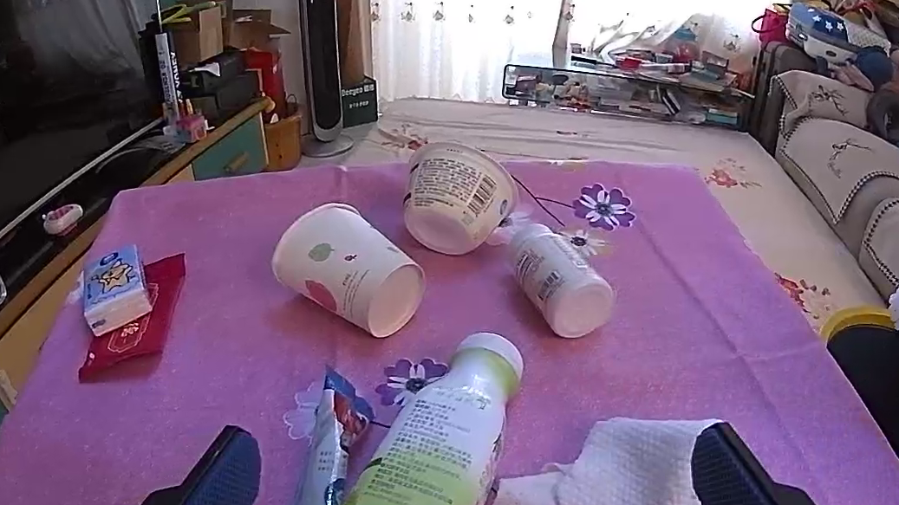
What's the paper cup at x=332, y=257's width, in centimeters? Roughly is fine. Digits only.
6
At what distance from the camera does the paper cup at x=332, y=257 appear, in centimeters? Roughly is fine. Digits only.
33
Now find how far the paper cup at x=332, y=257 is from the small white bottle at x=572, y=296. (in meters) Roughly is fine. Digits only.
0.15
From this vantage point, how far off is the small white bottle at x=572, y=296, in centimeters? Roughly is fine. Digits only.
33
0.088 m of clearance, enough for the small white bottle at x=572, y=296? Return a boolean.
true
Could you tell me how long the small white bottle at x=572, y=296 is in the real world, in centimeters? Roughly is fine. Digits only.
9
